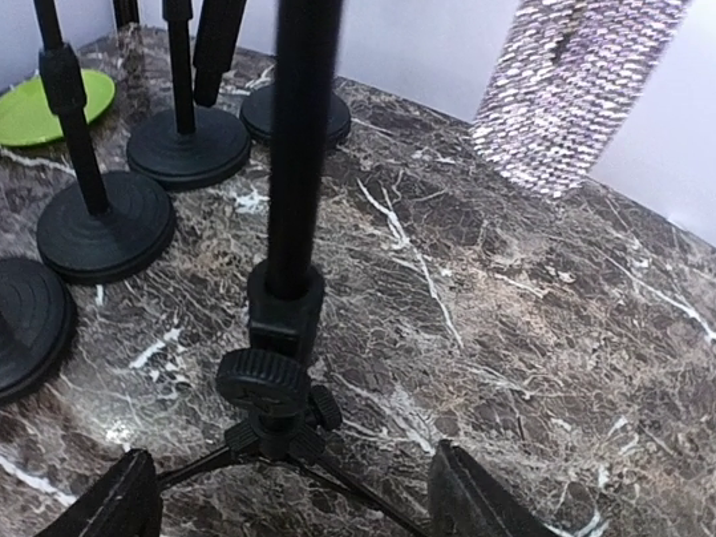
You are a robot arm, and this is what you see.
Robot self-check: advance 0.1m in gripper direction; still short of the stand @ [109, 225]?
Yep.
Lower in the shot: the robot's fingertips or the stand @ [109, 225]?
The robot's fingertips are lower in the shot.
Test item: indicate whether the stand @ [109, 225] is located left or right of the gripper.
Left, I think.
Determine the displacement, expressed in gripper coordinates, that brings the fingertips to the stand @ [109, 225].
Move the gripper 0.132m to the left, 0.033m down and 0.219m forward.
